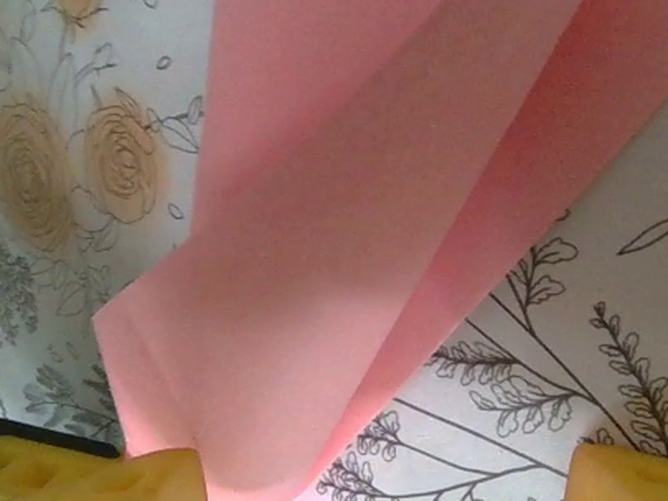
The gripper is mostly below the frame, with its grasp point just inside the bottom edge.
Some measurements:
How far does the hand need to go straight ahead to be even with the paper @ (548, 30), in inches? 0.2 inches
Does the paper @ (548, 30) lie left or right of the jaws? Right
